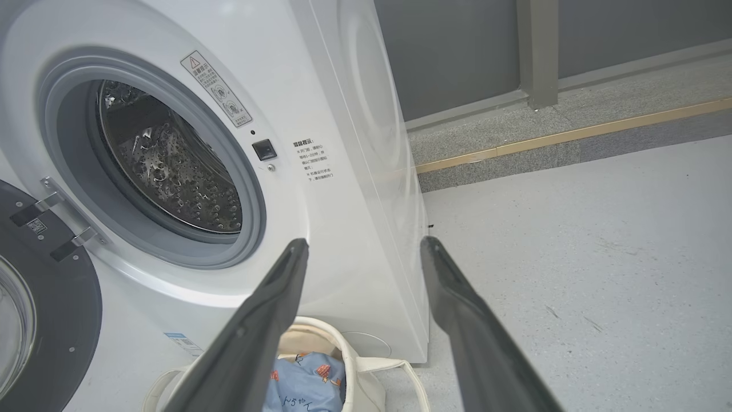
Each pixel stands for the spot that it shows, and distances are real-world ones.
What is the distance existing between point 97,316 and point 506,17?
4.990 ft

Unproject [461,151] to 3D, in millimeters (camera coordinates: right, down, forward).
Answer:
(350, -279, 1018)

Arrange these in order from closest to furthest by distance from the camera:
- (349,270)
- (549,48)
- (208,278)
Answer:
(349,270) < (208,278) < (549,48)

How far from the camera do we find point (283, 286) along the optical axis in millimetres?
87

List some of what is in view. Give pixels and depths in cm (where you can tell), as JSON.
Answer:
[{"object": "yellow strip", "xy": [572, 135], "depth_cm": 88.9}, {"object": "light blue clothes", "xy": [311, 375], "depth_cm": 41.6}, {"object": "cream basket", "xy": [359, 377]}, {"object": "white washing machine", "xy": [354, 241], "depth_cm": 37.9}]

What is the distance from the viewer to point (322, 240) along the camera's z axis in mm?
386

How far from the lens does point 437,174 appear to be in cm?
104.7

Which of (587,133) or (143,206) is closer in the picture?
(143,206)

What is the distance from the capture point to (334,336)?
1.430 ft

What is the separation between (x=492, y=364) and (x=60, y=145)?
0.61 metres

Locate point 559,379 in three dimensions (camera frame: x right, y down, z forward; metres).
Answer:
(0.346, 0.271, 0.488)

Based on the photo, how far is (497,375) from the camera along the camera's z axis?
6.2cm

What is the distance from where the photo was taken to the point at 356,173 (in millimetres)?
324

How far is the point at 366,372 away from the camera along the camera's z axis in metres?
0.42

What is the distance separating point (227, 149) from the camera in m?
0.34

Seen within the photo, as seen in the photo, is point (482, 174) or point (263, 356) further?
point (482, 174)

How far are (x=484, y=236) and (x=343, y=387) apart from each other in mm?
597

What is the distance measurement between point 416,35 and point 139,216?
44.46 inches
